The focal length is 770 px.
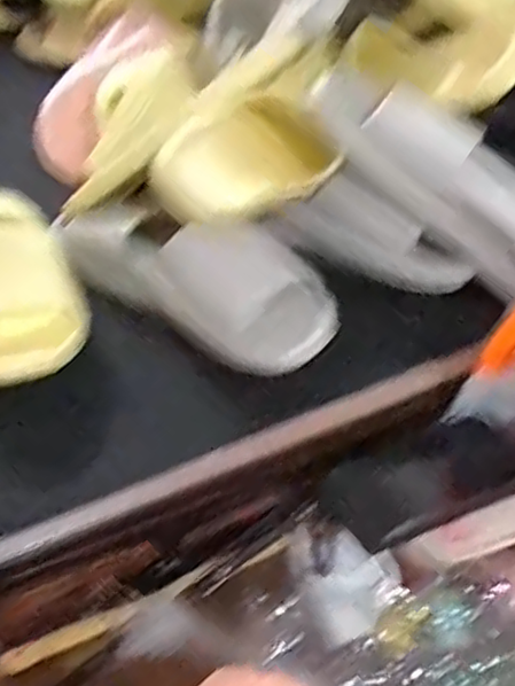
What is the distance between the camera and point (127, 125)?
67.1cm

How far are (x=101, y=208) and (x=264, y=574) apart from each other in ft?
1.15

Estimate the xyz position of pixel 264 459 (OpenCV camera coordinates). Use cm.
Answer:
(0.5, 8.9, 58.3)

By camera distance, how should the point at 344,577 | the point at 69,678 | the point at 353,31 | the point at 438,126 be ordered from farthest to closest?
the point at 353,31
the point at 438,126
the point at 344,577
the point at 69,678

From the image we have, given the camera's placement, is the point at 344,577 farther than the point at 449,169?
No

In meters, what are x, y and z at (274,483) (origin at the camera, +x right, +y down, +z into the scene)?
(0.013, 0.111, 0.602)

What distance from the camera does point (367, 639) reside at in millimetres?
568

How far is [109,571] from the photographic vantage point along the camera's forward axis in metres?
0.56

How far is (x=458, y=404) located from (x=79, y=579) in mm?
328

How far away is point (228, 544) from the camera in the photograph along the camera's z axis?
0.61 metres

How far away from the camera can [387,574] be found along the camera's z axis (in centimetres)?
59.4

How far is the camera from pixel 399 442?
2.121ft

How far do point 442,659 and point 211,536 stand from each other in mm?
189

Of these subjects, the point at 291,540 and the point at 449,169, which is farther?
the point at 449,169

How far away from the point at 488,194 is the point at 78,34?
21.74 inches

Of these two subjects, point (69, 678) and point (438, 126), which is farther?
point (438, 126)

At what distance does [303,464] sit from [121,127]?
33.0 cm

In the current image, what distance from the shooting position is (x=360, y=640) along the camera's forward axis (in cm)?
56.8

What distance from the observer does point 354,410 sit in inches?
24.06

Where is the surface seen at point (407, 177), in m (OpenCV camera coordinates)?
(0.131, -0.145, 0.700)

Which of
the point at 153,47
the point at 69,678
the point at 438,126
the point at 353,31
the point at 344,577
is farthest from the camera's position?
the point at 153,47

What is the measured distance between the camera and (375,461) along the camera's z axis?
639mm

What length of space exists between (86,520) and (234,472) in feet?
0.38
